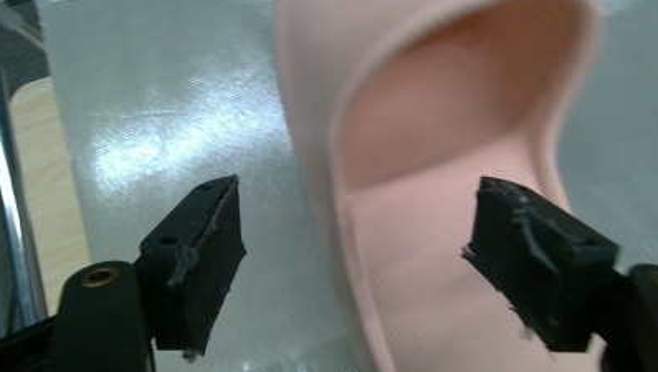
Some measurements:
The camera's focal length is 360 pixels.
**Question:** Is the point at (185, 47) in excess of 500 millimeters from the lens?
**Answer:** No

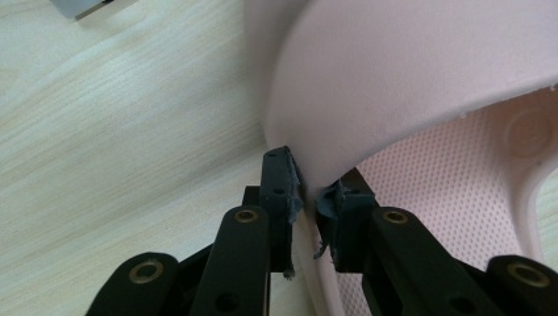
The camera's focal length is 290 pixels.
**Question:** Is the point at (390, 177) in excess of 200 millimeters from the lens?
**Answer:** No

